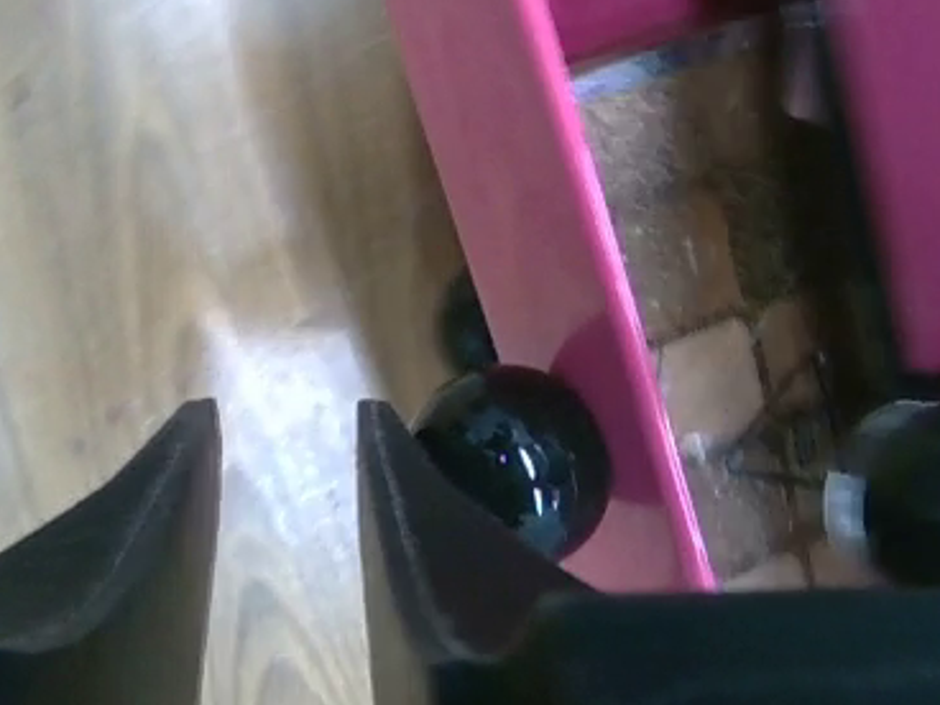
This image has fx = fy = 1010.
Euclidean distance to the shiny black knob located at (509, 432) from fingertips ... 0.03 meters
